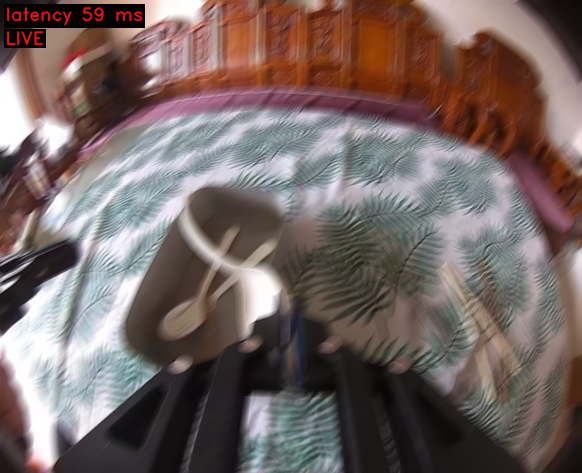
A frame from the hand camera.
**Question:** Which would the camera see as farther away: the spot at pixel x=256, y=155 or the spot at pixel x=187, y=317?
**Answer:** The spot at pixel x=256, y=155

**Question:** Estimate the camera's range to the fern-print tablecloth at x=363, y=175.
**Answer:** ~13.1 inches

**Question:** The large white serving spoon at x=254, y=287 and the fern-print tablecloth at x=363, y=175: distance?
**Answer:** ~10.7 inches

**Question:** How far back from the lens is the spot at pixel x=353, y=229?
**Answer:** ~10.7 inches

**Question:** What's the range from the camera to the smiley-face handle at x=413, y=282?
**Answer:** ~8.9 inches

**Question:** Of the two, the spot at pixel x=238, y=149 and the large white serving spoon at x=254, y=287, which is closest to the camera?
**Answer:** The large white serving spoon at x=254, y=287

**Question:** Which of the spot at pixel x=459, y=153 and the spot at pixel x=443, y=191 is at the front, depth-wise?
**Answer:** The spot at pixel x=443, y=191

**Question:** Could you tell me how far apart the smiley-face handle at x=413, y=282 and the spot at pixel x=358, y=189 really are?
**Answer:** ~6.3 inches

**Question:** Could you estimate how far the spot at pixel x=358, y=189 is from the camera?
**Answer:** ~12.4 inches

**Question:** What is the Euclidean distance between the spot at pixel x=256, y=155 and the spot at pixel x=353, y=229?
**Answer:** ~8.9 inches

